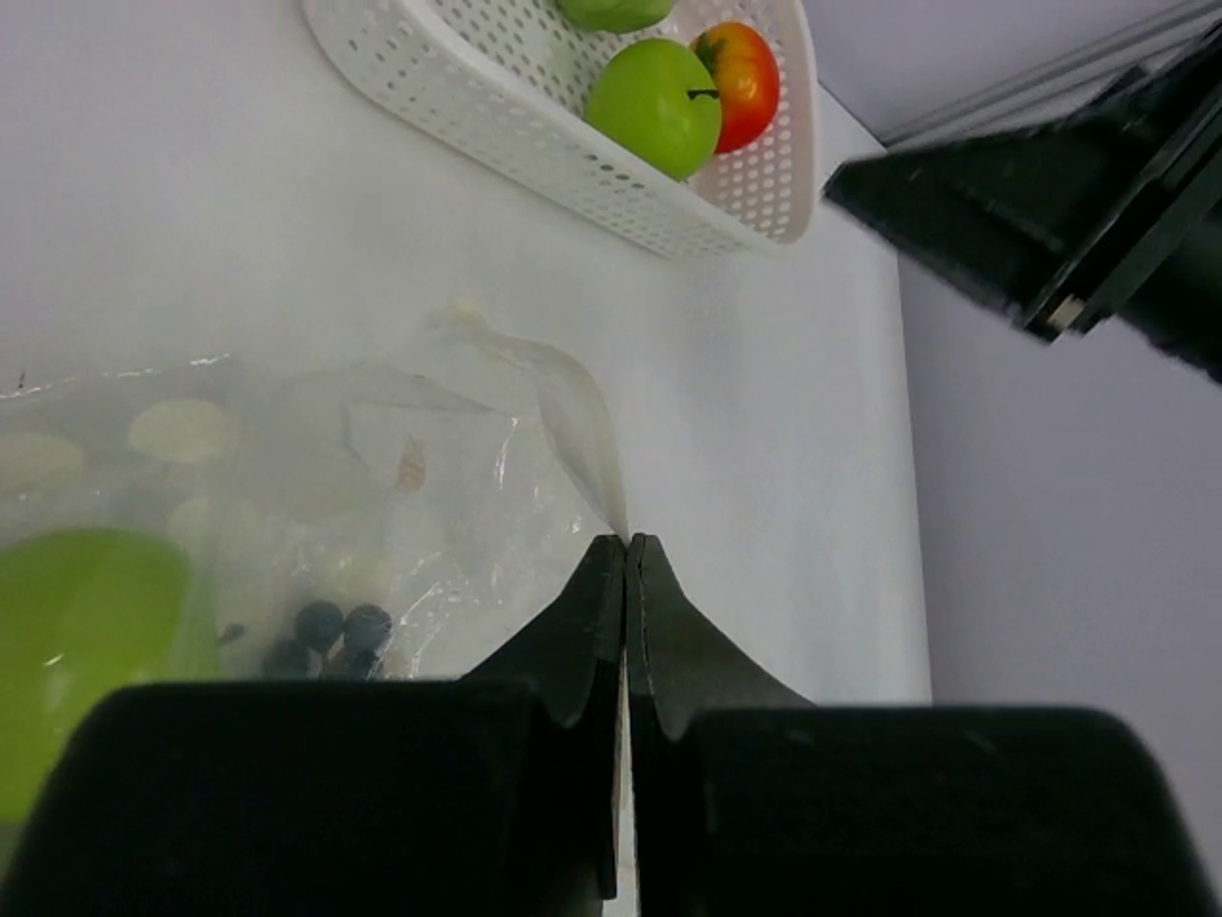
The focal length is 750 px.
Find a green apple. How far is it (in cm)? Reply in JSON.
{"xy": [655, 104], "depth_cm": 41.2}
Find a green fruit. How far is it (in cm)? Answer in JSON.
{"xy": [96, 600], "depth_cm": 21.6}
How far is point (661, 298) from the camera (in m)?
0.498
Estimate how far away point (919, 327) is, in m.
0.833
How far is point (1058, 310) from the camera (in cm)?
24.0
